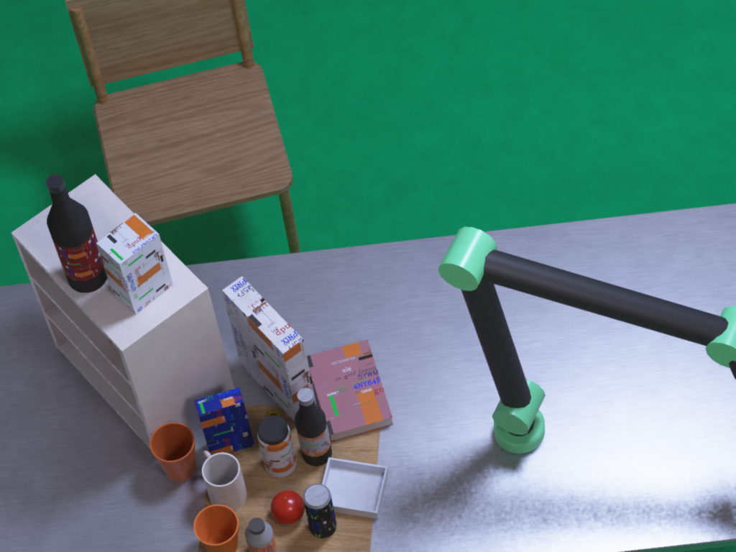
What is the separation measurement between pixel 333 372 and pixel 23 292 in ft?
2.307

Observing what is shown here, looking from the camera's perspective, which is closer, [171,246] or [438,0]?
[171,246]

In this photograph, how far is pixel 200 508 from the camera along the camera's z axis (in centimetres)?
394.7

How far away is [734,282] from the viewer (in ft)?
13.576

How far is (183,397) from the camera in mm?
3923

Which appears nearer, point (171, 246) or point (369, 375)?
point (369, 375)

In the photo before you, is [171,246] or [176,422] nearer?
[176,422]

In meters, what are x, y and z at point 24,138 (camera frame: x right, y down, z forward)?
(-0.962, -0.385, 5.668)

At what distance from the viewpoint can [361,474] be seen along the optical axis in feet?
12.985

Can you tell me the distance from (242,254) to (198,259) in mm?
118

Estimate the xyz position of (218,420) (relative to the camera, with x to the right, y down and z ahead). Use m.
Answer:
(-0.288, 0.278, 3.895)

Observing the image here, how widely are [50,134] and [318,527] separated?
2.169 meters

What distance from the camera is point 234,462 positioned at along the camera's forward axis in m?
3.897

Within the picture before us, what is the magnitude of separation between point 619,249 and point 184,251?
5.189 ft

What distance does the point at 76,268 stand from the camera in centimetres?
367.2

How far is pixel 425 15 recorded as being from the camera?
5.802 m

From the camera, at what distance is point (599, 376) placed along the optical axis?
4041 millimetres
